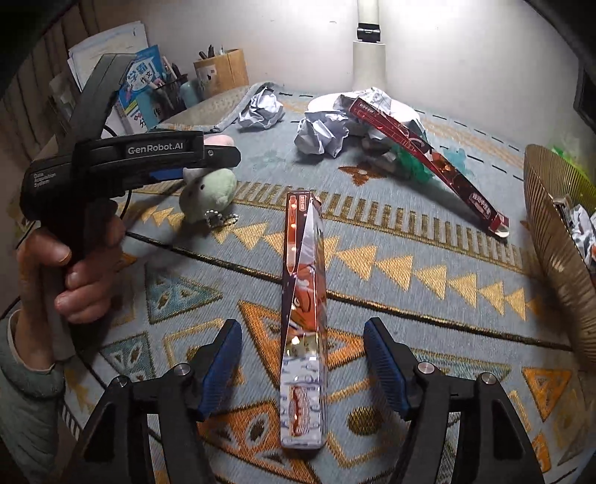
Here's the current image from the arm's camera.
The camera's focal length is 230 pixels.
Tell me the distance between the camera and the long box @ (304,298). (Unit: m) Answer in a sentence. The long box @ (304,298) lies at roughly 0.113 m from the camera.
depth from camera for the surface at (453,103)
(Unit: m) Answer in a sentence. From the look of it, the surface at (453,103) is 0.256 m from the camera.
Report the depth value at the surface at (466,394). (Unit: m) Answer in a sentence. Measured from the camera, the surface at (466,394) is 0.058 m away.
Please report the distance between the lens and the surface at (285,298). (Unit: m) Answer in a sentence. Relative to the camera, the surface at (285,298) sits at a depth of 0.115 m.
depth check: the surface at (297,188) vs the surface at (207,307), which is farther
Answer in a sentence. Of the surface at (297,188) and the surface at (207,307), the one farther from the camera is the surface at (297,188).
